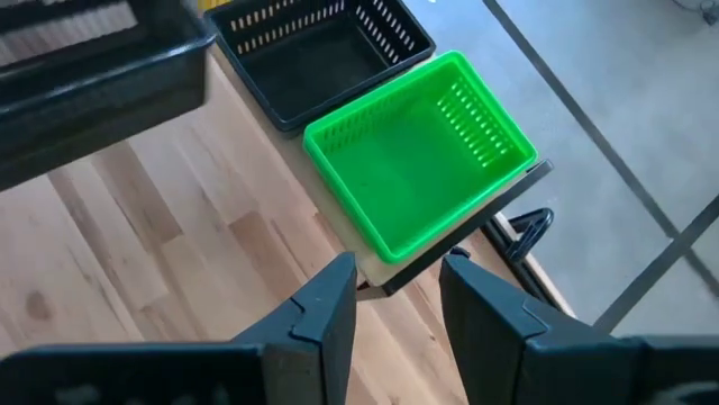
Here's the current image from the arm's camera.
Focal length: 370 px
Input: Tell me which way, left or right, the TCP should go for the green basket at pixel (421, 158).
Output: Right.
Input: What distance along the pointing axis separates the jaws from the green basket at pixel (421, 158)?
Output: 226 millimeters.
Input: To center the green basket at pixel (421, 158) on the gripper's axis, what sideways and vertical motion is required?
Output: Right 39 millimeters, then down 22 millimeters.
